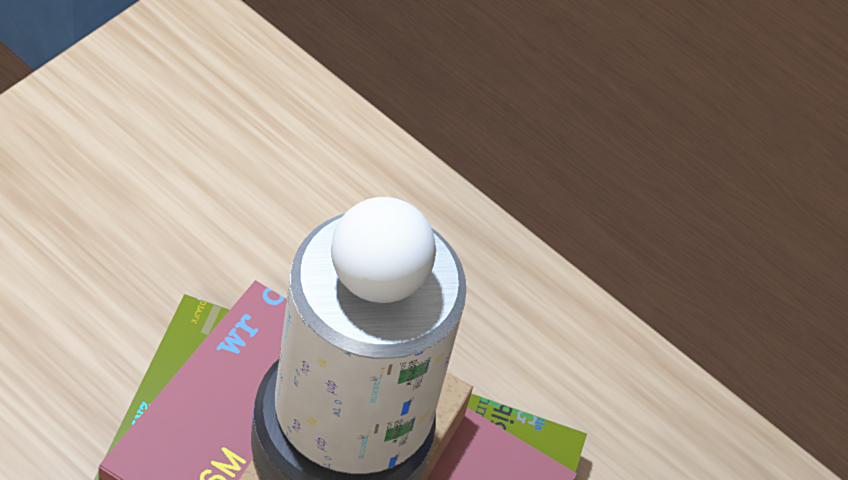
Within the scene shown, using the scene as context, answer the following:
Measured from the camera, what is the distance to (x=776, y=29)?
246.5cm

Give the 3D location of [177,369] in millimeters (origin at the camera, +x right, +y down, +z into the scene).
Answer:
(-126, 66, 956)

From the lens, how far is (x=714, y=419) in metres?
1.009

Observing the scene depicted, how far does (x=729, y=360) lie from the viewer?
216.0cm

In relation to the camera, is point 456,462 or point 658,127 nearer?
point 456,462

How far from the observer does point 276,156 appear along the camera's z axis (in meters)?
1.071

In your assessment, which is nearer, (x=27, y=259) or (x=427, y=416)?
(x=427, y=416)

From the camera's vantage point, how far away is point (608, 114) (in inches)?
92.36

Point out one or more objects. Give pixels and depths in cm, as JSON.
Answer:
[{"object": "ball", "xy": [383, 250], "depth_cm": 73.9}]

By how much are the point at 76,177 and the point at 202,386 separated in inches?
6.78

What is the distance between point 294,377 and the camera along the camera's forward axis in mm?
807

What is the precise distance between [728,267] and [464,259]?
1.236 m

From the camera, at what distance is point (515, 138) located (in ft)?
7.562

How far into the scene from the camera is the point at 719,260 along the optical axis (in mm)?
2239

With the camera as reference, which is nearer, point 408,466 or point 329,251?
point 329,251

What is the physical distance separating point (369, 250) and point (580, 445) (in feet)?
0.867

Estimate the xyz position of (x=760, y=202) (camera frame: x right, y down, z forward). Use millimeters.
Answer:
(412, -46, 2297)

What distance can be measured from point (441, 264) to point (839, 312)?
4.967 feet
